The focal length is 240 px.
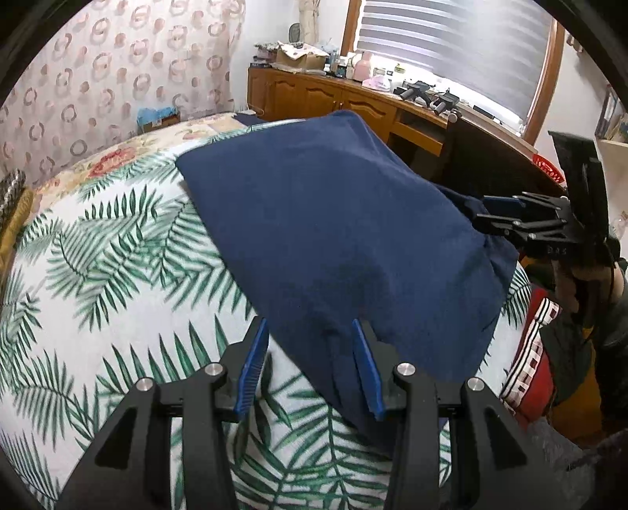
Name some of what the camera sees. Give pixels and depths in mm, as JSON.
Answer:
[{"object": "palm-leaf bedsheet", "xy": [118, 255], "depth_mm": 156}, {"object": "navy blue garment", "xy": [334, 220], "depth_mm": 171}]

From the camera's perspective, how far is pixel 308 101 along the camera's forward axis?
4.397ft

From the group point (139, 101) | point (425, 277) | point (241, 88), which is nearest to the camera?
point (425, 277)

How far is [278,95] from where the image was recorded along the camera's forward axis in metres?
1.514

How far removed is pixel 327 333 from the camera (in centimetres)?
13.1

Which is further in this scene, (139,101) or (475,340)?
(139,101)

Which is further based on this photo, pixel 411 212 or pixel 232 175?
pixel 232 175

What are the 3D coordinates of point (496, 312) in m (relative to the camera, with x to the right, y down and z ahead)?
(0.157, 0.044, 0.157)

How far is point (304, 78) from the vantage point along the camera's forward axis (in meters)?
1.253

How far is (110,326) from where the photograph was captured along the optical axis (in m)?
0.118

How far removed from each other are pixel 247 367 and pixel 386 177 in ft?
0.610

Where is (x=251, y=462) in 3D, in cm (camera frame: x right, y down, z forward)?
(-3.0, 10.2, 8.7)

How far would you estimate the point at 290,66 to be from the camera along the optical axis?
1.287 metres

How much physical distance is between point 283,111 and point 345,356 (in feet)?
6.127

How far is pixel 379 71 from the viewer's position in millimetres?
1099

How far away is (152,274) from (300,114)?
65.49 inches

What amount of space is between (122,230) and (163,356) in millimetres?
137

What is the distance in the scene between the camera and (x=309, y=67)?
125.9cm
